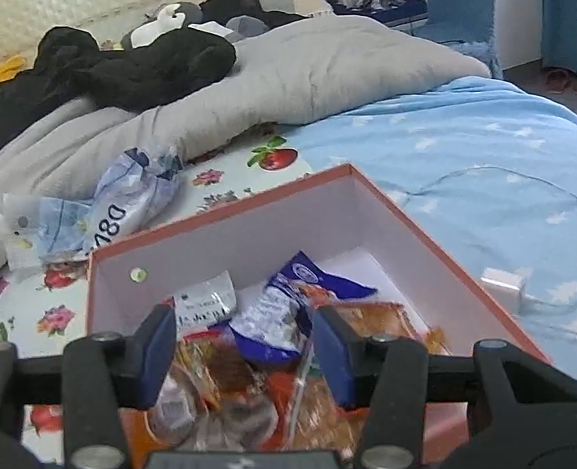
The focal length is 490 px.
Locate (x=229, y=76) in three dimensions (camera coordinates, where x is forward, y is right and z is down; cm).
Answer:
(103.5, -12.6, -34.5)

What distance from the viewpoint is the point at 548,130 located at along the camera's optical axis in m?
0.738

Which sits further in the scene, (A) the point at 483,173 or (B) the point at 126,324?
(A) the point at 483,173

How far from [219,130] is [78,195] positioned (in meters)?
0.271

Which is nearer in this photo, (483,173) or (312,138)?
(483,173)

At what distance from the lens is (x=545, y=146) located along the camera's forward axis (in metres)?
0.699

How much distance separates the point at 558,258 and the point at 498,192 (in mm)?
151

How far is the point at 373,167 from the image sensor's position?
74.3 centimetres

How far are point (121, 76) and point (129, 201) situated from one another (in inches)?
17.41

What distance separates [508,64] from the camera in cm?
211.8

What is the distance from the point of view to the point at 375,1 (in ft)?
6.221

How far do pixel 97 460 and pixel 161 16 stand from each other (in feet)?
5.623

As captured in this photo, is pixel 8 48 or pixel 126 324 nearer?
pixel 126 324

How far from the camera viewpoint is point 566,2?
186.4cm

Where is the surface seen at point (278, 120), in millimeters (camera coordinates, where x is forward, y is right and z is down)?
(886, -16, -207)

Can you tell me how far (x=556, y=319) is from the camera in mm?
440

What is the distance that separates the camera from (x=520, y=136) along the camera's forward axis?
73.4 cm

